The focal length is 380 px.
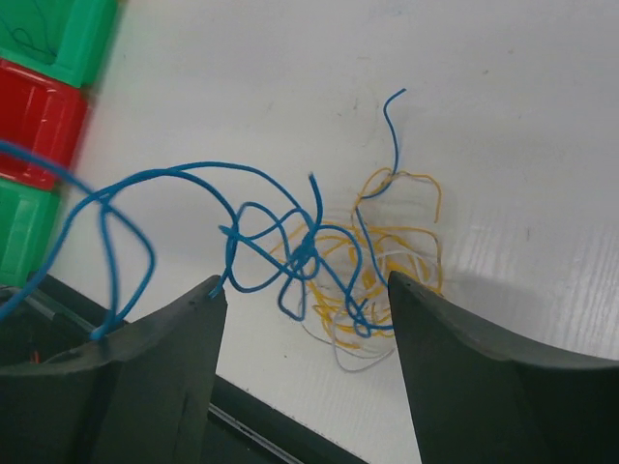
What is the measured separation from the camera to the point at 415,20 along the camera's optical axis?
0.263 meters

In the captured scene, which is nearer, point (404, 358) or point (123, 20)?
point (404, 358)

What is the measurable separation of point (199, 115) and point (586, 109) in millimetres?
300

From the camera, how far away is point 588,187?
0.208 metres

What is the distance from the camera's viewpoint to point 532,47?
0.228m

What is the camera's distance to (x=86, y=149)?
0.435 meters

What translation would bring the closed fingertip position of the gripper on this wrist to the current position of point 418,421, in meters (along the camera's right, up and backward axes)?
(0.034, -0.037, 0.038)

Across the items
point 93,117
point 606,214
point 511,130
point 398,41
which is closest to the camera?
point 606,214

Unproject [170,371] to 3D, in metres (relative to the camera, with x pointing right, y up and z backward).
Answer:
(-0.034, -0.032, -0.089)

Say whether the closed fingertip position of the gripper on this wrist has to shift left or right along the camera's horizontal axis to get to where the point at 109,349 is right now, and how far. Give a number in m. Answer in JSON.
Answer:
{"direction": "left", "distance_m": 0.041}

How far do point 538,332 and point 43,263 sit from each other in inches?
20.72

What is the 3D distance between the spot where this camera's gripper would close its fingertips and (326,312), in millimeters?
128

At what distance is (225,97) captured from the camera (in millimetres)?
338

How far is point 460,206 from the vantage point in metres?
0.238

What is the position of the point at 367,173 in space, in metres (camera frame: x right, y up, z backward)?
(0.041, 0.047, -0.270)

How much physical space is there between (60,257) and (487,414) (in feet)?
1.636

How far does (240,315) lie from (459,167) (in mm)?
200

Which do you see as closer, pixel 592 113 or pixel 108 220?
pixel 592 113

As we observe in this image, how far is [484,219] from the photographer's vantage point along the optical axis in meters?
0.231

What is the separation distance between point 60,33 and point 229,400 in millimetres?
506

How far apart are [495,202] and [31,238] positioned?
0.487m

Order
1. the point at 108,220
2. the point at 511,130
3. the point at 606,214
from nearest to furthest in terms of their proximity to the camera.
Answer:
the point at 606,214 → the point at 511,130 → the point at 108,220

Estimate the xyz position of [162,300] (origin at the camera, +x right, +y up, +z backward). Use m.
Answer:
(-0.139, -0.058, -0.351)

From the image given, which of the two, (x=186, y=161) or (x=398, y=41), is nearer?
(x=398, y=41)

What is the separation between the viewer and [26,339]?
42.9 centimetres

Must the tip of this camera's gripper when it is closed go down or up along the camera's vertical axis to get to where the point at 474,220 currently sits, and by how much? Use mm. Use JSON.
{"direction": "up", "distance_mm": 29}

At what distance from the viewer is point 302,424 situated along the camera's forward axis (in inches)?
10.76
